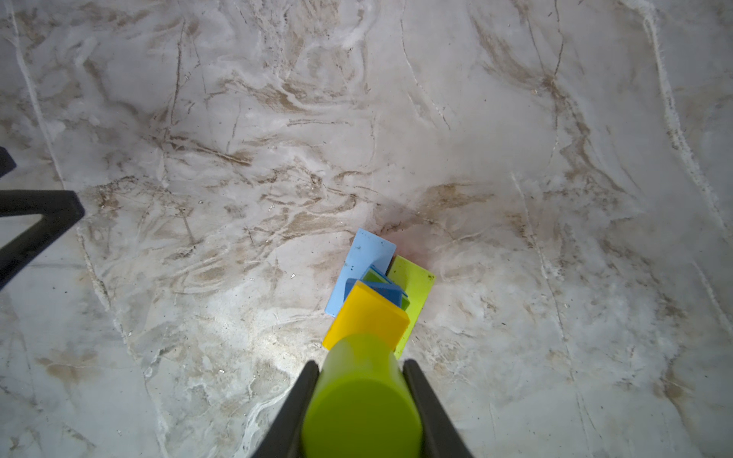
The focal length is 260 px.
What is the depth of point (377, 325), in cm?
11.5
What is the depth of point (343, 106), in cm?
22.6
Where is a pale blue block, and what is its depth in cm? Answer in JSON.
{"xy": [372, 250], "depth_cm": 17.7}
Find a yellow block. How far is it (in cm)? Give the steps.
Position in the image: (367, 315)
Endpoints: (339, 312), (396, 345)
Apparent span = √((396 − 339)² + (345 − 312)²) = 66 px
Actual span ≈ 2.9 cm
Distance from the camera = focal length × actual span / apparent span = 260 × 2.9 / 66 = 11.4 cm
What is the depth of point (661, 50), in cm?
21.5
